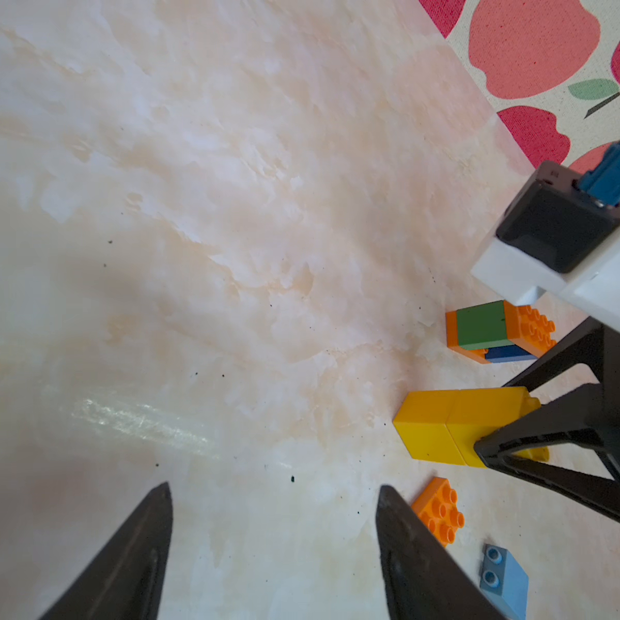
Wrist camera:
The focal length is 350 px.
Compute the left/right, up/down and forward/back components of the move to the light blue brick @ <503, 575>, in the hand frame. Measure in mm.
Answer:
169mm right, 195mm down and 80mm forward
How far should you strafe to line up with the green lego brick @ <482, 332>? Measure in mm.
Answer:
172mm right
